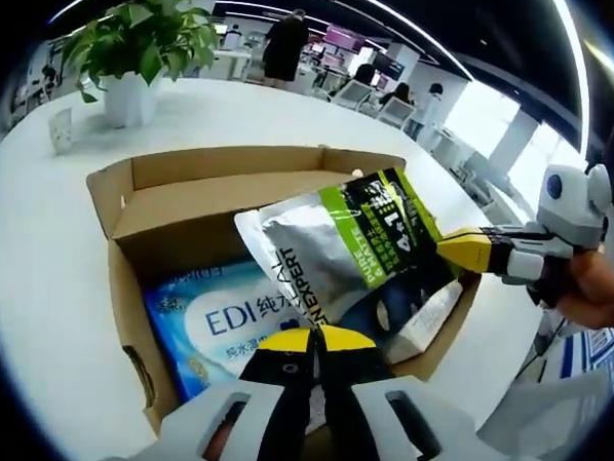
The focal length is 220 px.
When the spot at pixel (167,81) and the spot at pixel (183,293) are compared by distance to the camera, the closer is the spot at pixel (183,293).
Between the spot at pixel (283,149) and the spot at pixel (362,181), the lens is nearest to the spot at pixel (362,181).
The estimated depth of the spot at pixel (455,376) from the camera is 7.0 inches.
